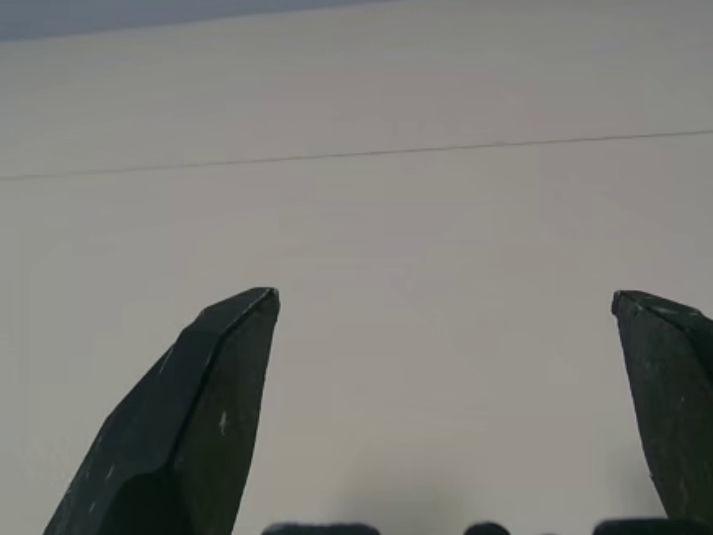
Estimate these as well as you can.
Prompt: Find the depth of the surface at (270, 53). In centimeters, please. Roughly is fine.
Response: roughly 70 cm

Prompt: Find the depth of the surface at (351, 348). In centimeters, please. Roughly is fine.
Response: roughly 23 cm

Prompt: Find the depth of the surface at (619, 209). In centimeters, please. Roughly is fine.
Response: roughly 29 cm

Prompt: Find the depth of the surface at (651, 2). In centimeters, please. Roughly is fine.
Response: roughly 69 cm

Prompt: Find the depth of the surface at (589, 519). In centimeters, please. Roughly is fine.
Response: roughly 15 cm

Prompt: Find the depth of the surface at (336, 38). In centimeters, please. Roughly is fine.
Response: roughly 73 cm

